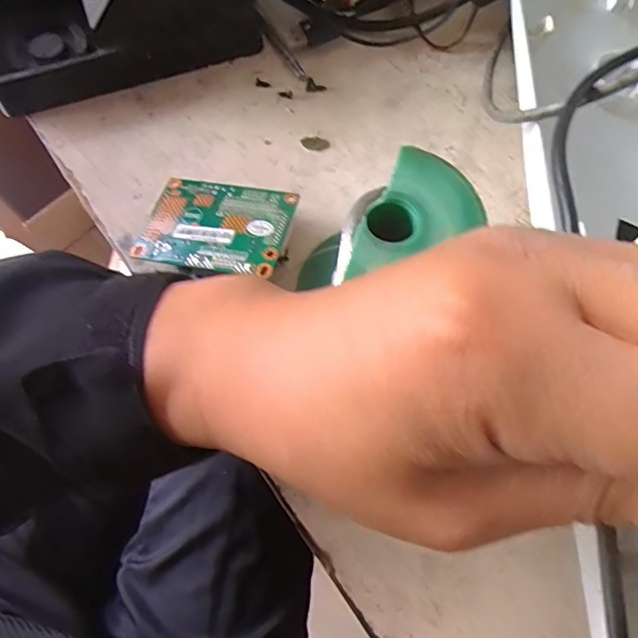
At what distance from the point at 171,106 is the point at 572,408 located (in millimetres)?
268

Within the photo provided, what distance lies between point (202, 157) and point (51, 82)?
89 millimetres

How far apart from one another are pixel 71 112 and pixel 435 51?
0.213 m

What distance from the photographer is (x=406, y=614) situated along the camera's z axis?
199 millimetres

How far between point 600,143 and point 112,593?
0.489 metres

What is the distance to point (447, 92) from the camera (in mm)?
292

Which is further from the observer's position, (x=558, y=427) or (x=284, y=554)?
(x=284, y=554)

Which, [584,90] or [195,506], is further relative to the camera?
[195,506]

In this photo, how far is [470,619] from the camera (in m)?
0.204

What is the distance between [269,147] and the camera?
275mm

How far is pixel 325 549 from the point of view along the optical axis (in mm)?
207

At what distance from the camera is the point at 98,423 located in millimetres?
140

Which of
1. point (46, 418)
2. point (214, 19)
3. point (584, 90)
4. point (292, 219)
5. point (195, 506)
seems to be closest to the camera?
point (46, 418)

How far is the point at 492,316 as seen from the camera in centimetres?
8.5

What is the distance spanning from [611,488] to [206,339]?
0.101 m

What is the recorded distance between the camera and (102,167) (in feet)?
0.890

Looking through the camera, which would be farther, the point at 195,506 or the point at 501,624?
the point at 195,506

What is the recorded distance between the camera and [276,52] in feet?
0.984

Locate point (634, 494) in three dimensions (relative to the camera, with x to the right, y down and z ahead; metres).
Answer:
(0.061, 0.034, 0.097)

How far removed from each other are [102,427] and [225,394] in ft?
0.133

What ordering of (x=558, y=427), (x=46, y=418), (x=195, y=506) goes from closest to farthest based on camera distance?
(x=558, y=427)
(x=46, y=418)
(x=195, y=506)

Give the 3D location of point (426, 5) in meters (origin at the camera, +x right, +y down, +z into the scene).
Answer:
(0.064, -0.187, 0.303)

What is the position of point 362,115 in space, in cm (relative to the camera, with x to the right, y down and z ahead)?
(2.4, -11.4, 28.5)
